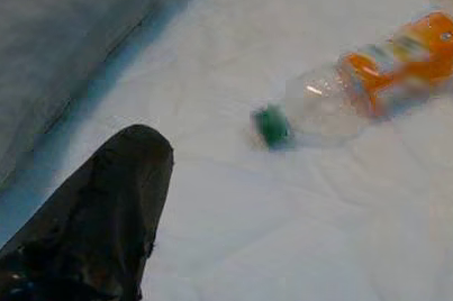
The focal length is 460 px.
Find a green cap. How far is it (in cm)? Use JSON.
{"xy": [271, 124], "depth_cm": 35.3}
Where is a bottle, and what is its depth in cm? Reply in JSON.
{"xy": [332, 101], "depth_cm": 39.6}
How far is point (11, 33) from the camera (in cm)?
35.6
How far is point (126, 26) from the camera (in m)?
0.479
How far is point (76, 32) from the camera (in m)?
0.401
